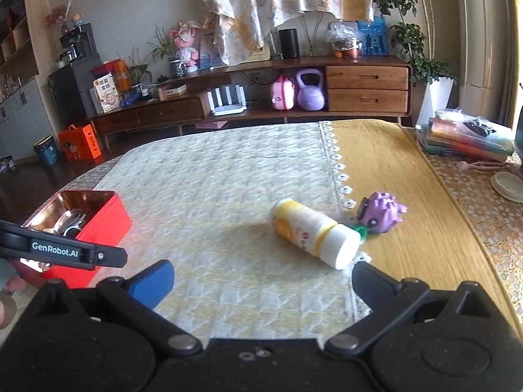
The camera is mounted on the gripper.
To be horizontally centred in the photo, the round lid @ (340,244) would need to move left.
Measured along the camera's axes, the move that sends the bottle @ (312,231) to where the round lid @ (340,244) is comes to 2.6cm to the right, 1.1cm down and 2.4cm back.
